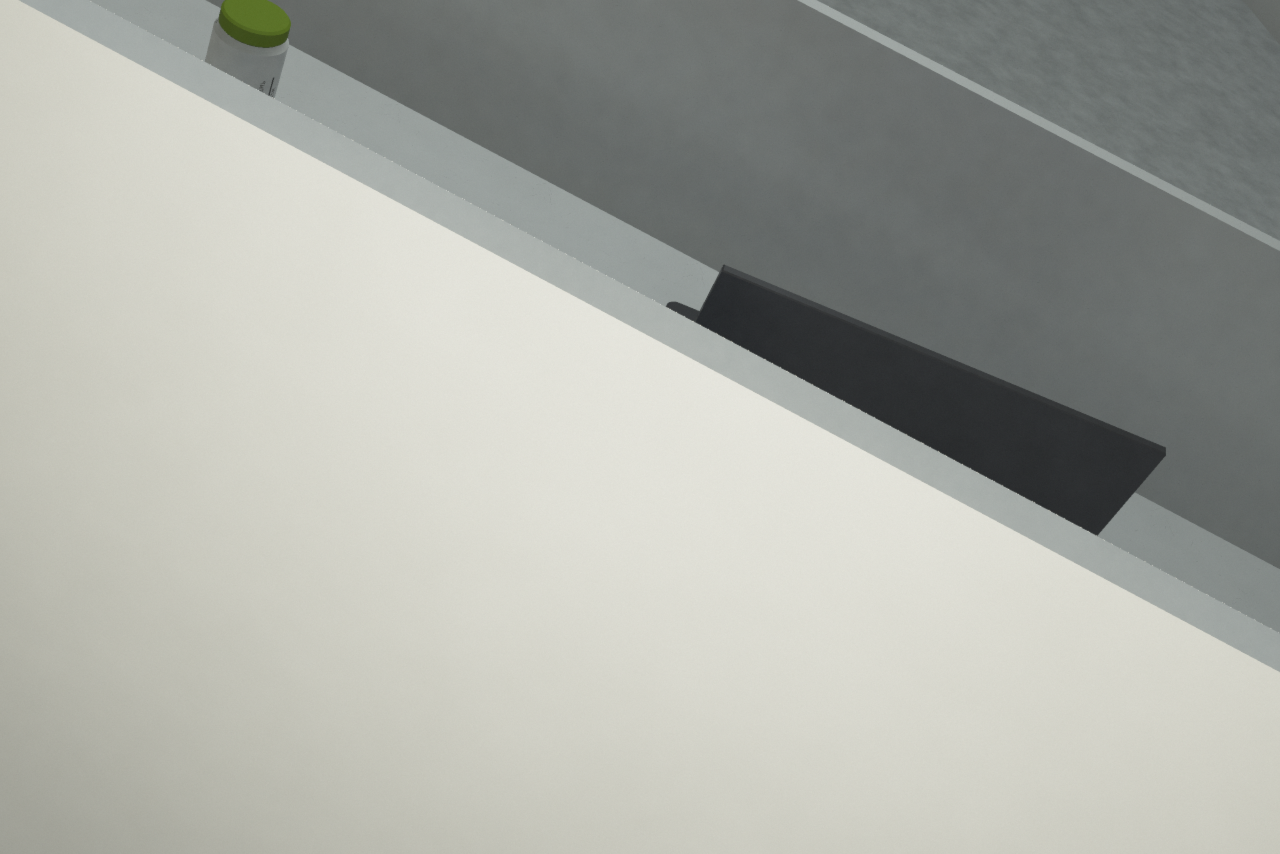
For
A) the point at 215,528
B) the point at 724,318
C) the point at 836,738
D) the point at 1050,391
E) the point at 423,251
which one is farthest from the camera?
the point at 1050,391

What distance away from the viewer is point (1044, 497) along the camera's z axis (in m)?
1.318

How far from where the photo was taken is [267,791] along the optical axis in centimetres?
76.9

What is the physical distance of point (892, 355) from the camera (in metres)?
1.254

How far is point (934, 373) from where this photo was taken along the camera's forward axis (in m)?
1.258

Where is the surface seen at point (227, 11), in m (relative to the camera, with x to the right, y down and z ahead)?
(-0.328, -0.330, 1.405)

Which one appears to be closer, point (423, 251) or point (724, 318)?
point (423, 251)

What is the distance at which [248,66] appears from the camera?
141.6cm

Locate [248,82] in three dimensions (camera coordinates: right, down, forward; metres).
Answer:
(-0.316, -0.278, 1.426)

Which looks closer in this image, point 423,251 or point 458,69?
point 423,251

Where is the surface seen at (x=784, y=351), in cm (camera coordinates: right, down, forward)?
(10.4, -5.4, 127.2)

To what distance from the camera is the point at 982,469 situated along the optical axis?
4.301ft

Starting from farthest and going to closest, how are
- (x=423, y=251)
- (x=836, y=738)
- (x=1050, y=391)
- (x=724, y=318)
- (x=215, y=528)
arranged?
(x=1050, y=391), (x=724, y=318), (x=215, y=528), (x=836, y=738), (x=423, y=251)

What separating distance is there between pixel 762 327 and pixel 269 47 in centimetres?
47.5

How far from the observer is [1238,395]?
1.664m

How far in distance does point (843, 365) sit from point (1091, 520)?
0.230 m

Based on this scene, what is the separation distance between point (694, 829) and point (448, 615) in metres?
0.129

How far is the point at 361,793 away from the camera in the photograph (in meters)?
0.749

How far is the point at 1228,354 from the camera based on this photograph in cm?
164.5

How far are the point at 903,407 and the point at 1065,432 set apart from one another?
11.7 centimetres

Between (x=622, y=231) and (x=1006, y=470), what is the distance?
48.9 cm

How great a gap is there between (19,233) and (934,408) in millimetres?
774
